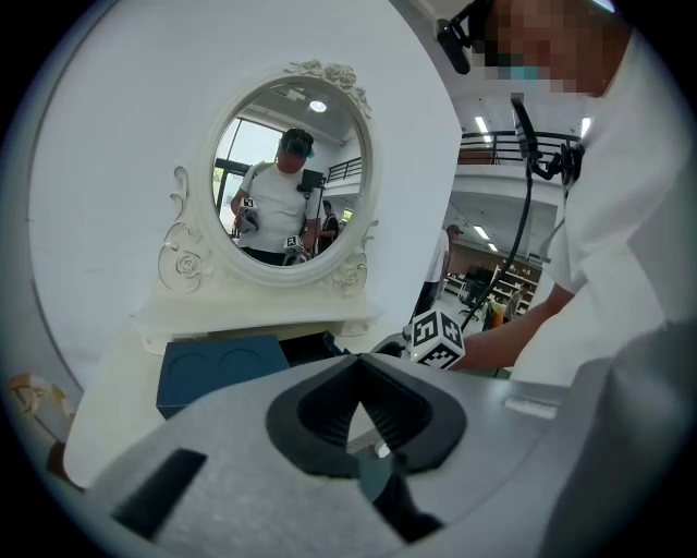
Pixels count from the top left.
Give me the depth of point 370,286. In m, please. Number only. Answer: 0.723
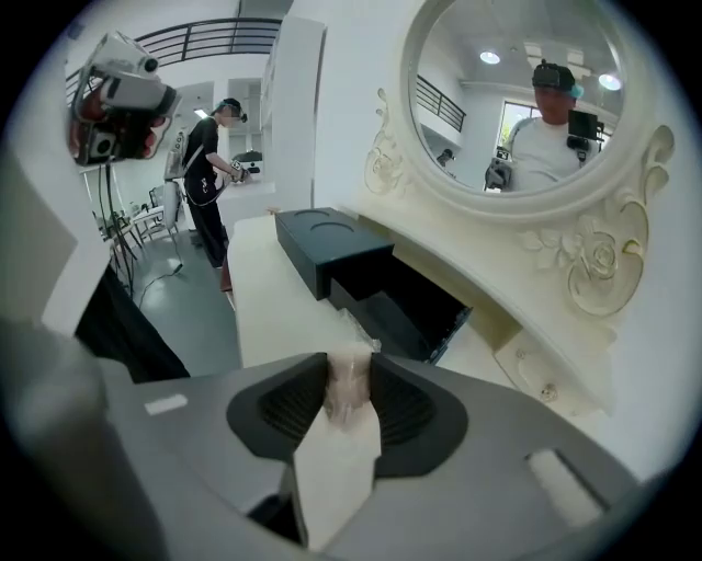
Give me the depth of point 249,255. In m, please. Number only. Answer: 0.344
